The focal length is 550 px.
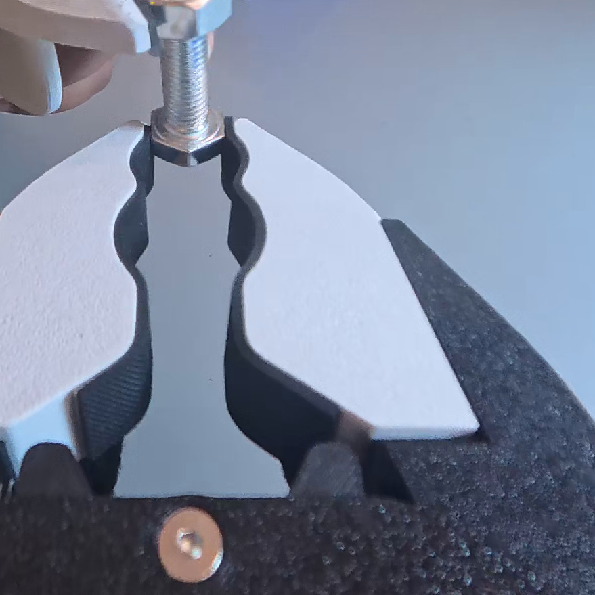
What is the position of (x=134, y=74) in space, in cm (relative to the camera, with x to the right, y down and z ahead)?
(-9.4, -12.9, 28.6)

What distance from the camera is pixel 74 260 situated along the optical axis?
0.269 feet

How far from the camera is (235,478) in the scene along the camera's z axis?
0.194 metres

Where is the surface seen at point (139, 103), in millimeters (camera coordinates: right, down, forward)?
(-87, -106, 274)

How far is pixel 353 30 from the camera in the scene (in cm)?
31.4

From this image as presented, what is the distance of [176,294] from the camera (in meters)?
0.222

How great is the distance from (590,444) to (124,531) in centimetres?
5.2

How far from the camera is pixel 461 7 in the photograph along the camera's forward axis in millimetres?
329

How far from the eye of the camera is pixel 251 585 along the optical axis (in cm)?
5.5

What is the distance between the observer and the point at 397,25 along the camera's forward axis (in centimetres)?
31.8

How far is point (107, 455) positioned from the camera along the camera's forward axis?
191 millimetres

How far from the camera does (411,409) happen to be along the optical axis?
0.243 ft

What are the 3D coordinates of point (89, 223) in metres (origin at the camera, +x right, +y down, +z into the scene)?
(-0.036, -0.013, 0.088)
